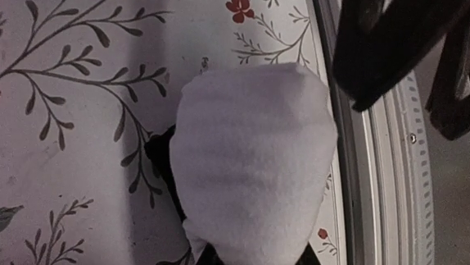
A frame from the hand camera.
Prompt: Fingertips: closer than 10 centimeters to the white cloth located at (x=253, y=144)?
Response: yes

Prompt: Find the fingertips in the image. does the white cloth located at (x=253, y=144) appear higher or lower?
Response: higher

